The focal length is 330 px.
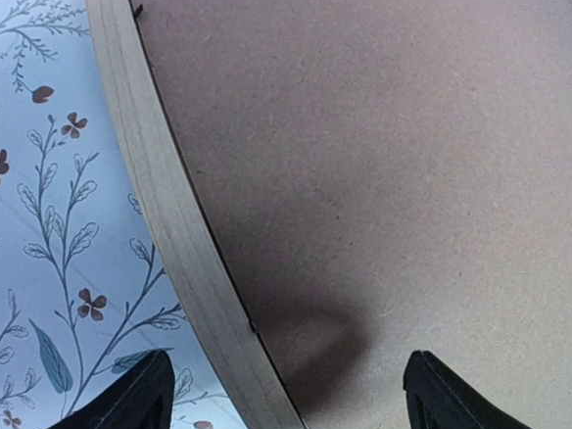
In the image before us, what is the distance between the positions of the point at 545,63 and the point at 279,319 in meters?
0.199

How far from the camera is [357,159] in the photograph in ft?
0.381

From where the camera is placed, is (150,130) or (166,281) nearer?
(150,130)

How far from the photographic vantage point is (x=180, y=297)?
0.326 feet

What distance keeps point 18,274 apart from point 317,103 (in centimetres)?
14.5

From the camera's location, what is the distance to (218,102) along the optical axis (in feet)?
0.359

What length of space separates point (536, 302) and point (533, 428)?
80 mm

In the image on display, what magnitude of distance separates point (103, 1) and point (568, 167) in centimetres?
23.8

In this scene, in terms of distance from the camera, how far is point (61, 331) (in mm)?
114

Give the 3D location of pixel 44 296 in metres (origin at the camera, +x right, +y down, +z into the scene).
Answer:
(-0.102, 0.036, 0.114)

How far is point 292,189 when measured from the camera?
0.112 meters

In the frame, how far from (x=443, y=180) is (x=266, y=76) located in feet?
0.257

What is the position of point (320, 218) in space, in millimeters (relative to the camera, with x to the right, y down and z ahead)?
(12, 2, 113)

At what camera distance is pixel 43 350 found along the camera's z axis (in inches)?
4.40

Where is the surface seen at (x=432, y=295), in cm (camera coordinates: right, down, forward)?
(5.6, 3.2, 11.8)

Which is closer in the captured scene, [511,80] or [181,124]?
[181,124]

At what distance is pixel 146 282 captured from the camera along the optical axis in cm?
12.2

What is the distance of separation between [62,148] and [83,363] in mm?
92

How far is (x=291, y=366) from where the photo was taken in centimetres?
10.8

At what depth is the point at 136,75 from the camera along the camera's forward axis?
0.331 ft
